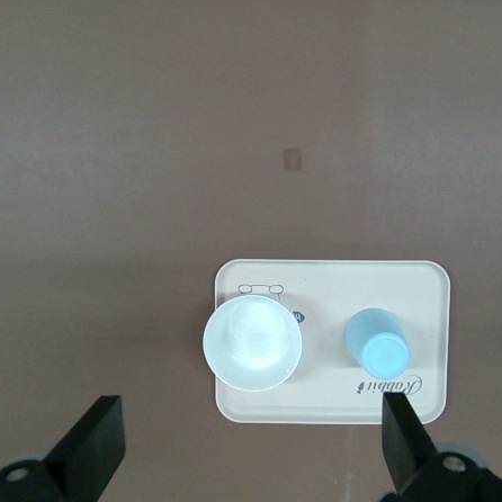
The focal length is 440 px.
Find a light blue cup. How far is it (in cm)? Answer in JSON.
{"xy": [375, 339], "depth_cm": 49.5}
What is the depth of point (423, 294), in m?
0.572
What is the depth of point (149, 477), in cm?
59.7
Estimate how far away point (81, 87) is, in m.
0.565
